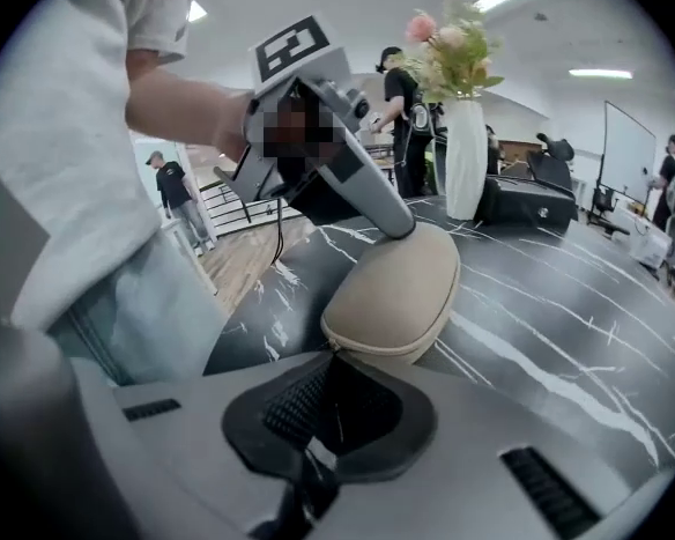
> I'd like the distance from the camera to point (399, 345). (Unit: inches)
Somewhere near 3.4 inches.
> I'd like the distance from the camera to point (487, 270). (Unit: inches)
Somewhere near 6.6 inches.
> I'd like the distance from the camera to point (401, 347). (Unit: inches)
Somewhere near 3.4 inches.
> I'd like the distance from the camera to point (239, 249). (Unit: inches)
Somewhere near 85.9 inches.
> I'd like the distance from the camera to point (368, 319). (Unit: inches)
Somewhere near 3.8 inches.
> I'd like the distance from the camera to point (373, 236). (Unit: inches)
Somewhere near 11.0 inches.
